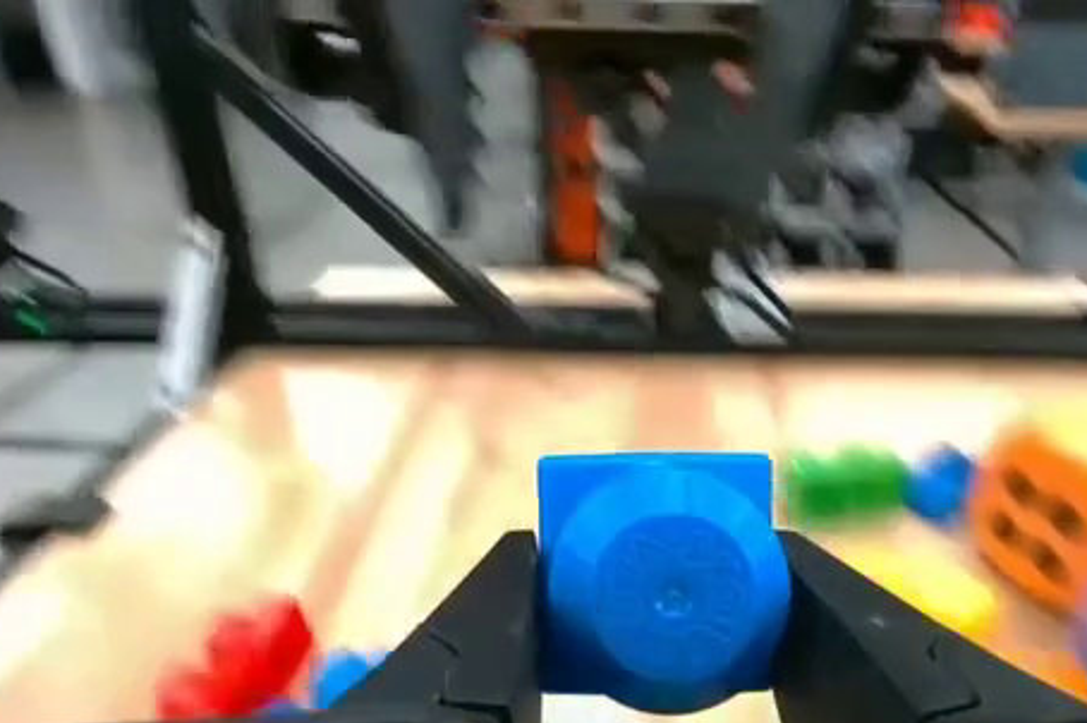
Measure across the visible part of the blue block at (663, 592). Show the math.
True size: about 2.9 cm
Edge pixels: (663, 453), (663, 712)
Size in pixels = 712 - 453 = 259 px
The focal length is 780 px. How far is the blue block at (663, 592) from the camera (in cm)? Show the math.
Depth = focal length * true size / size in pixels = 780 * 2.9 / 259 = 8.7 cm
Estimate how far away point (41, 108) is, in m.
5.032
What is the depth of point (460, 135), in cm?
16.1
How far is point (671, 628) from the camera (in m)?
0.083
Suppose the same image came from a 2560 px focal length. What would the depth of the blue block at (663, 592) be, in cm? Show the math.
Depth = focal length * true size / size in pixels = 2560 * 2.9 / 259 = 28.7 cm
